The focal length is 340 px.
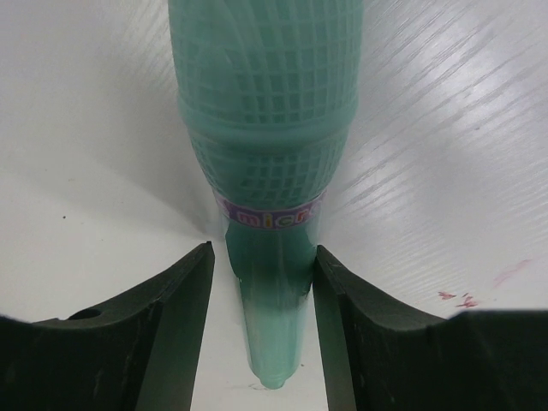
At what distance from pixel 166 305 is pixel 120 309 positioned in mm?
11

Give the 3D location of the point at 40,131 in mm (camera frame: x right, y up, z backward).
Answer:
(-89, 29, -125)

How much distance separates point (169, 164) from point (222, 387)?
22.4 cm

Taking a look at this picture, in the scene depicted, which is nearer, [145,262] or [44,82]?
[44,82]

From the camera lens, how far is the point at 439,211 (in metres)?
0.140

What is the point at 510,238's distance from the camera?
148 millimetres

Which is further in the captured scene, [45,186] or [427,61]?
[45,186]

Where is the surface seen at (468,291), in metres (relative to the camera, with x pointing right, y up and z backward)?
(0.101, -0.043, -0.174)

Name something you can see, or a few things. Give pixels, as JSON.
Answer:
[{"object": "handle", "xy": [274, 308]}]

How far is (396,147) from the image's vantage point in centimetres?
12.0

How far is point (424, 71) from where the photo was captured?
10.2 cm

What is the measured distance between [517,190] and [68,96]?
170 millimetres

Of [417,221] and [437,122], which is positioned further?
[417,221]

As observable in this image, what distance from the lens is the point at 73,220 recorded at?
0.156 m

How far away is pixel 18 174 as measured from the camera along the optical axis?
139mm

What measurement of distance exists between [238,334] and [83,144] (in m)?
0.148

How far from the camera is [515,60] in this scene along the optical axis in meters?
0.099

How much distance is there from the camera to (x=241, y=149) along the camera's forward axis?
0.232ft
